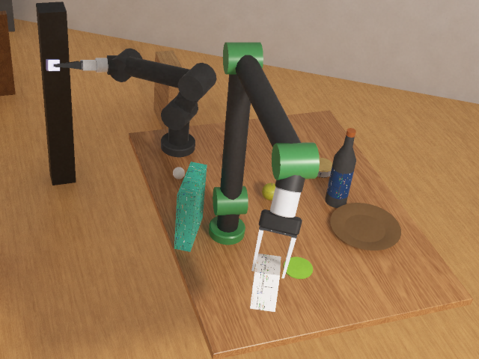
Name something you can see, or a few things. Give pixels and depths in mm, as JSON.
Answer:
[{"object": "box", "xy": [266, 283], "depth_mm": 1784}, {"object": "plate", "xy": [365, 226], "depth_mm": 2516}]

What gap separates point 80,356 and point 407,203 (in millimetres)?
2005

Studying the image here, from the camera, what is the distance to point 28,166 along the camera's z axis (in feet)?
13.459

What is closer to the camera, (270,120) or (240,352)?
(270,120)

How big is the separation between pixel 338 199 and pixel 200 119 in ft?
7.185

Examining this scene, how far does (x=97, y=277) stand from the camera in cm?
349.9

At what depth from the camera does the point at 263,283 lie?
1.785 m

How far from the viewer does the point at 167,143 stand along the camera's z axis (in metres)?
2.737

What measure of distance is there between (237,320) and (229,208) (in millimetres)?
358

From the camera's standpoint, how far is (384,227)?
2.522 m

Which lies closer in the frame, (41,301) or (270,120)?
(270,120)

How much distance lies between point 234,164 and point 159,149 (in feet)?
1.985

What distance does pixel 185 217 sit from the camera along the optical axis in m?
2.263

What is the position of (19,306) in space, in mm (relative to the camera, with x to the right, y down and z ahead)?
(-983, 566, 3316)

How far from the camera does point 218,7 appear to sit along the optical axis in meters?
5.059

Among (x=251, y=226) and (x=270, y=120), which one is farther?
(x=251, y=226)

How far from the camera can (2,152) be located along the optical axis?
13.701 feet

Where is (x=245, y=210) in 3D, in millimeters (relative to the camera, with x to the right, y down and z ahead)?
(18, 97, 2325)
